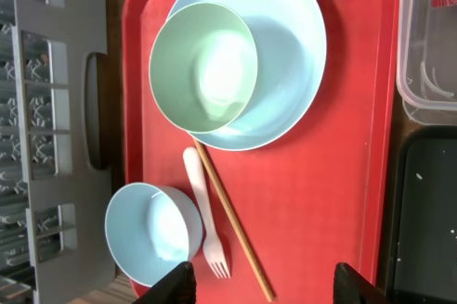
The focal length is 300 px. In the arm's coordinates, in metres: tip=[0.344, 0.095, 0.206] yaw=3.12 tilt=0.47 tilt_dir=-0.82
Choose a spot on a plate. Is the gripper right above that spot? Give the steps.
Plate: at (286, 22)
Spot straight below the gripper: (337, 182)
Offset right in the image ≈ -0.050 m
Offset up in the image ≈ 0.154 m
Image right, in the arm's axes = (cos(yaw), sin(yaw)) = (cos(3.12), sin(3.12)) = (-1.000, 0.022)
Image up, in the arm's axes = (-sin(yaw), cos(yaw)) = (-0.022, -1.000)
Move = offset right × image right + offset up × image up = -0.050 × (-1.000, 0.022) + 0.154 × (-0.022, -1.000) = (0.047, -0.155) m
Goal = tip + move = (0.344, 0.095) + (0.047, -0.155) = (0.391, -0.060) m
Distance to move = √(0.047² + (-0.155)²) = 0.162 m
Lined up (within 0.02 m)? 0.162 ≥ 0.02, so no
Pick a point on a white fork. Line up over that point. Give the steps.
White fork: at (212, 246)
Spot straight below the gripper: (337, 182)
Offset right in the image ≈ -0.136 m
Offset up in the image ≈ -0.081 m
Image right, in the arm's axes = (cos(yaw), sin(yaw)) = (cos(3.12), sin(3.12)) = (-1.000, 0.022)
Image up, in the arm's axes = (-sin(yaw), cos(yaw)) = (-0.022, -1.000)
Move = offset right × image right + offset up × image up = -0.136 × (-1.000, 0.022) + (-0.081) × (-0.022, -1.000) = (0.138, 0.078) m
Goal = tip + move = (0.344, 0.095) + (0.138, 0.078) = (0.482, 0.173) m
Distance to move = √(0.138² + 0.078²) = 0.159 m
Lined up before moving (within 0.02 m)? 0.159 ≥ 0.02, so no
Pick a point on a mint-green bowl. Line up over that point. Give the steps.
Mint-green bowl: at (203, 64)
Spot straight below the gripper: (337, 182)
Offset right in the image ≈ -0.146 m
Offset up in the image ≈ 0.123 m
Image right, in the arm's axes = (cos(yaw), sin(yaw)) = (cos(3.12), sin(3.12)) = (-1.000, 0.022)
Image up, in the arm's axes = (-sin(yaw), cos(yaw)) = (-0.022, -1.000)
Move = offset right × image right + offset up × image up = -0.146 × (-1.000, 0.022) + 0.123 × (-0.022, -1.000) = (0.143, -0.126) m
Goal = tip + move = (0.344, 0.095) + (0.143, -0.126) = (0.487, -0.031) m
Distance to move = √(0.143² + (-0.126)²) = 0.191 m
Lined up before moving (within 0.02 m)? 0.191 ≥ 0.02, so no
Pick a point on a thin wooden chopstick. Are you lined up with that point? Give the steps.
Thin wooden chopstick: at (207, 163)
Spot straight below the gripper: (337, 182)
Offset right in the image ≈ -0.141 m
Offset up in the image ≈ 0.014 m
Image right, in the arm's axes = (cos(yaw), sin(yaw)) = (cos(3.12), sin(3.12)) = (-1.000, 0.022)
Image up, in the arm's axes = (-sin(yaw), cos(yaw)) = (-0.022, -1.000)
Move = offset right × image right + offset up × image up = -0.141 × (-1.000, 0.022) + 0.014 × (-0.022, -1.000) = (0.141, -0.017) m
Goal = tip + move = (0.344, 0.095) + (0.141, -0.017) = (0.485, 0.078) m
Distance to move = √(0.141² + (-0.017)²) = 0.142 m
Lined up (within 0.02 m)? 0.142 ≥ 0.02, so no
